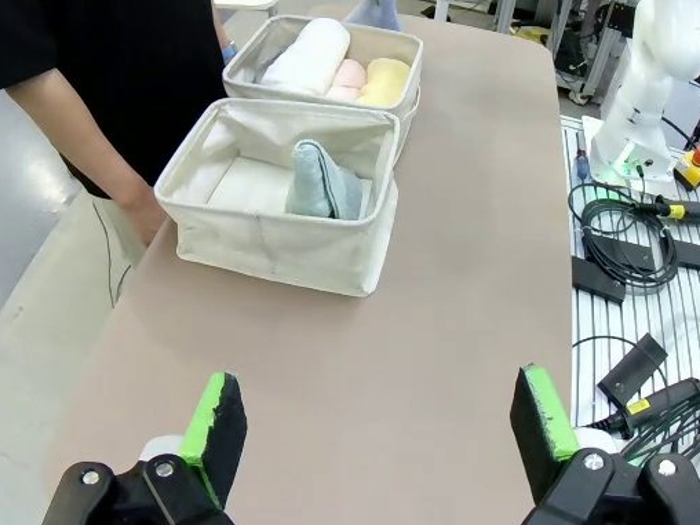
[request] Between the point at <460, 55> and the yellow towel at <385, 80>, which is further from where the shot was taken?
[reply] The point at <460, 55> is the more distant one.
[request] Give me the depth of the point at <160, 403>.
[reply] Maybe 54.3 centimetres.
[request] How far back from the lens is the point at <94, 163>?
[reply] 67.0 centimetres or so.
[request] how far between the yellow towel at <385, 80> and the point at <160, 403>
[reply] I'd say 58.7 centimetres.
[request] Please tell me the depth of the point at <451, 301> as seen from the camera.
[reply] That's 64.0 centimetres.
